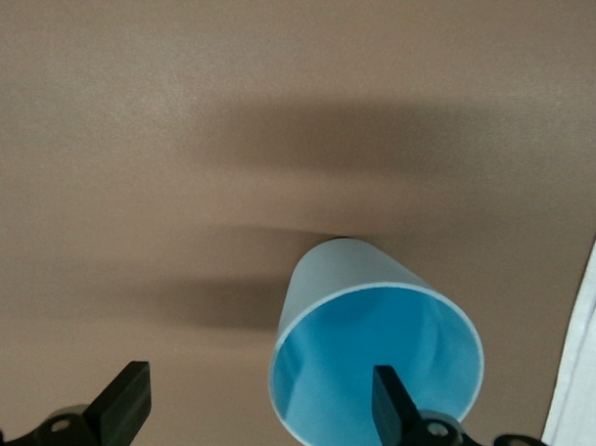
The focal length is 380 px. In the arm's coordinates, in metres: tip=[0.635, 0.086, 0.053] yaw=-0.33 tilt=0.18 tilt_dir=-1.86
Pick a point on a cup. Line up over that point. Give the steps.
Cup: pixel (357, 313)
Spot straight below the gripper: (267, 319)
Error right in the image: about 0.053 m
Error up in the image: about 0.003 m
Image right, in the arm's axes = (cos(yaw), sin(yaw)) = (cos(-0.33), sin(-0.33)) = (0.946, -0.324)
Image up, in the arm's axes = (-sin(yaw), cos(yaw)) = (0.324, 0.946)
Move = error right * image right + error up * image up = 0.053 * (0.946, -0.324) + 0.003 * (0.324, 0.946) = (0.051, -0.014) m
Goal = tip + move = (0.635, 0.086) + (0.051, -0.014) = (0.686, 0.072) m
Distance to move = sqrt(0.051^2 + (-0.014)^2) = 0.053 m
Lined up to begin with (within 0.02 m)? 0.053 >= 0.02, so no
